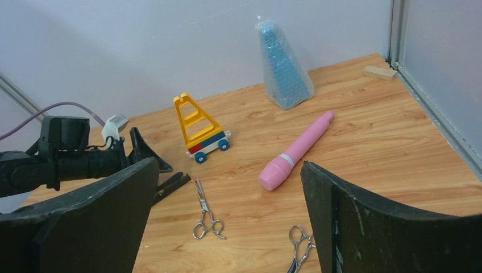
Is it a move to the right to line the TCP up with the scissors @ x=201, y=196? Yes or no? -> No.
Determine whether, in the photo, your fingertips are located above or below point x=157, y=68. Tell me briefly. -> In the photo, the fingertips are below point x=157, y=68.
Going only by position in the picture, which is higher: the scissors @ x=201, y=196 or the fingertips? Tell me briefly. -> The fingertips are higher in the picture.
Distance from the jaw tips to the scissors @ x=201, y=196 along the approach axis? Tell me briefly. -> Depth-wise, along the approach, the scissors @ x=201, y=196 lies in front of the fingers by 152mm.
